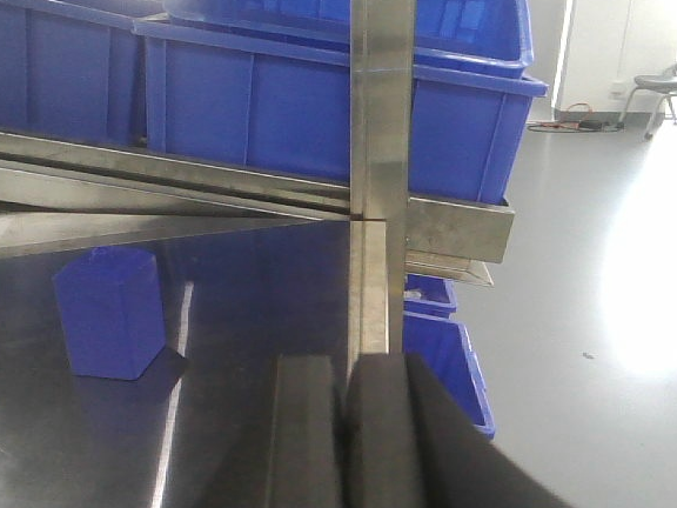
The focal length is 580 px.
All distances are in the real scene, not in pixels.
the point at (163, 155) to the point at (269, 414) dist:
0.663 m.
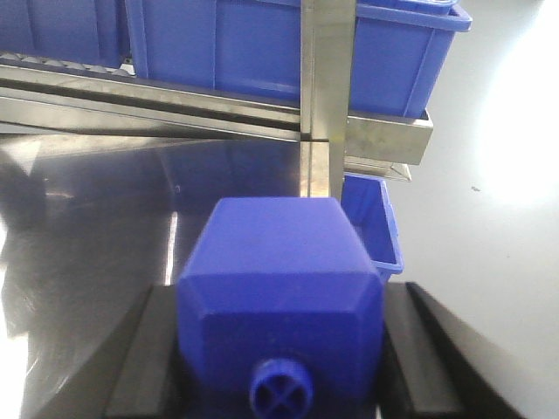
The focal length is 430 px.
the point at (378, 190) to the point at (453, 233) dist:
0.569 m.
